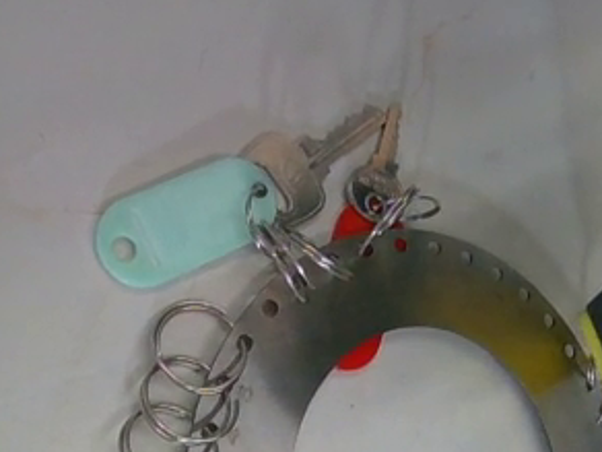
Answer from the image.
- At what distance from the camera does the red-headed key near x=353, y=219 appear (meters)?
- The distance between the lens and the red-headed key near x=353, y=219 is 0.223 m.
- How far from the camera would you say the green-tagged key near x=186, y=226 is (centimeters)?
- In camera coordinates, the green-tagged key near x=186, y=226 has a depth of 19.6 cm.
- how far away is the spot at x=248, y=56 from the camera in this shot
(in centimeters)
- From the viewpoint of this photo, the spot at x=248, y=56 is 22.0 cm away.
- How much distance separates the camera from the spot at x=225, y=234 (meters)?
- The estimated depth of the spot at x=225, y=234 from the camera is 0.201 m.
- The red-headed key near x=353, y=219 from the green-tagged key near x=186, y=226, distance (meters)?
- Going straight from the red-headed key near x=353, y=219 to the green-tagged key near x=186, y=226 covers 0.050 m.
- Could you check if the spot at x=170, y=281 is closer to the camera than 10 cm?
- no
